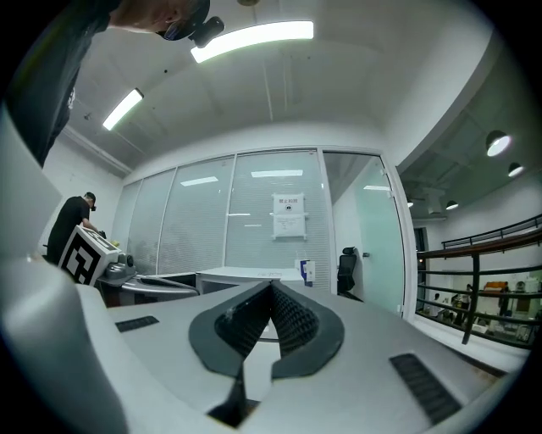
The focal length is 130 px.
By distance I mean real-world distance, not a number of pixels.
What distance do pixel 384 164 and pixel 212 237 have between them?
2.333 meters

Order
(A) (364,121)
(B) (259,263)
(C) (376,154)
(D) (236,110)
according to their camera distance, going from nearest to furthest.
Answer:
(B) (259,263), (C) (376,154), (A) (364,121), (D) (236,110)

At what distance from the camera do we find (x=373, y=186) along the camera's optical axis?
4.884 ft

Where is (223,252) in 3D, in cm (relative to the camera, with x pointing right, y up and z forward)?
(-52.0, -35.6, 129.3)

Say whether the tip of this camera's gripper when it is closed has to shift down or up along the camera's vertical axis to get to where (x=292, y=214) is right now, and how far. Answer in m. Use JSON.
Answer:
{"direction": "up", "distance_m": 0.100}

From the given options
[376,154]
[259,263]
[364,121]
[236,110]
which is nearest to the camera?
[259,263]

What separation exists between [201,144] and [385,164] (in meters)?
2.777

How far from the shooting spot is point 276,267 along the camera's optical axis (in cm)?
118.5

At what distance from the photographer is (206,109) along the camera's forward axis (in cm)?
182.7

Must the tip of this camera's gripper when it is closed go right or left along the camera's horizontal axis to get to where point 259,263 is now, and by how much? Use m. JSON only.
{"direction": "left", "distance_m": 0.116}

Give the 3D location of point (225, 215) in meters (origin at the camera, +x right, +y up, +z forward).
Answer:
(-0.523, 0.034, 1.397)

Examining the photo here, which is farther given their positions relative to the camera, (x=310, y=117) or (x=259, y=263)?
(x=310, y=117)

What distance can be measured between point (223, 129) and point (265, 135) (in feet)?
2.584

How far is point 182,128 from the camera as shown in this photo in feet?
6.715

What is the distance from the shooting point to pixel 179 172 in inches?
68.24

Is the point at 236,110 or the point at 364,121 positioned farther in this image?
the point at 236,110

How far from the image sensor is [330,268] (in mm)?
1098

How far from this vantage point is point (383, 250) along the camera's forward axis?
1.364 m

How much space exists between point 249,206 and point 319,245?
0.831 m

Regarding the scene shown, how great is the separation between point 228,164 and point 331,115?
176.8 centimetres

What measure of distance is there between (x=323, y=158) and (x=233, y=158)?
1.163m

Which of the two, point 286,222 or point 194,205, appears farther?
point 194,205

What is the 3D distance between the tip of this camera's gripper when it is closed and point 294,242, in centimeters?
114.8

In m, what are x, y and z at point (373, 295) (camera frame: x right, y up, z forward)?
(1.514, -1.151, 1.458)

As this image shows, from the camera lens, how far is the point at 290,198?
52.36 inches

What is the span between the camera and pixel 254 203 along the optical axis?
1.382 m

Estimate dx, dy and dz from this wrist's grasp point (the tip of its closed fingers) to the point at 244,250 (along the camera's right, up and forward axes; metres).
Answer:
(-0.276, -0.271, 1.163)
